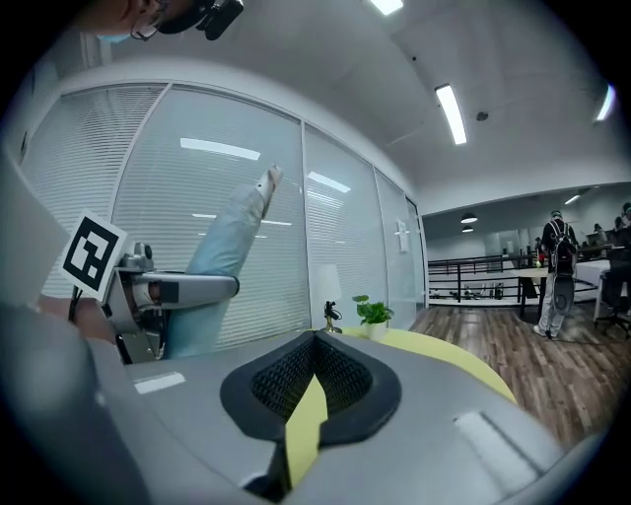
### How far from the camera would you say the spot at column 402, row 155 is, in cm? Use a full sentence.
The estimated depth of the spot at column 402, row 155 from the camera is 262.7 cm.

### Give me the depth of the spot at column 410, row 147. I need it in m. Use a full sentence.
The distance from the camera to the spot at column 410, row 147 is 2.380 m.

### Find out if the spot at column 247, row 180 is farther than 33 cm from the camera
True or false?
true

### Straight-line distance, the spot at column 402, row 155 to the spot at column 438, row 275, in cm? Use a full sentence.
As the crow flies, the spot at column 402, row 155 to the spot at column 438, row 275 is 298.1 cm.

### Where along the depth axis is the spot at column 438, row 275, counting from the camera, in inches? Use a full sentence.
The spot at column 438, row 275 has a depth from the camera of 122.2 in.

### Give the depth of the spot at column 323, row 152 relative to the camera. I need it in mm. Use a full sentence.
The z-distance from the camera to the spot at column 323, row 152 is 1173 mm.

